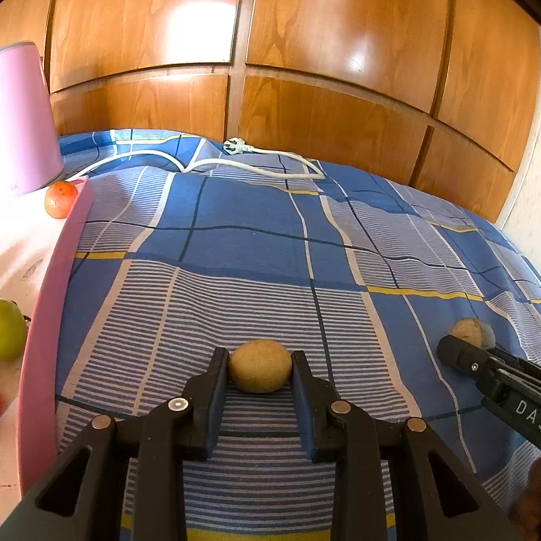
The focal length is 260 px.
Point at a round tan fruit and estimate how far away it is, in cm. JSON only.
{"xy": [260, 365], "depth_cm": 10.4}
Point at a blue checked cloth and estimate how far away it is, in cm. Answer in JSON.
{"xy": [260, 258], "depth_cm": 19.0}
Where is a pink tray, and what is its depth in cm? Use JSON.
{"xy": [48, 316], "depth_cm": 9.8}
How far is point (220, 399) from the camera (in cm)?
9.1
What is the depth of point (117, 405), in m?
0.094
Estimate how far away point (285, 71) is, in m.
0.301
